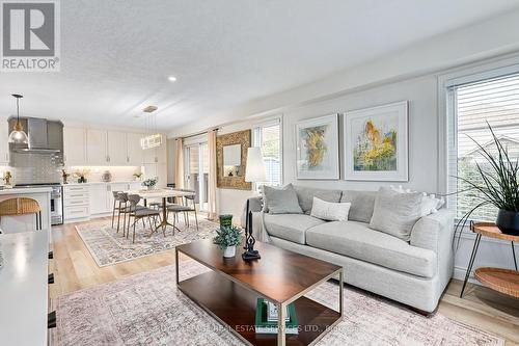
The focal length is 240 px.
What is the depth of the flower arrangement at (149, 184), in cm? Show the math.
Opposite edges: (142, 182), (156, 182)
Physical size ≈ 32.3 cm
Size in the image = 156 - 142 = 14 px
Depth = focal length · physical size / size in the image = 240 · 32.3 / 14 = 553.7 cm
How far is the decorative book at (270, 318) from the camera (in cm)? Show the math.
Opposite edges: (255, 317), (296, 317)
Physical size ≈ 29.6 cm
Size in the image = 296 - 255 = 41 px
Depth = focal length · physical size / size in the image = 240 · 29.6 / 41 = 173.3 cm
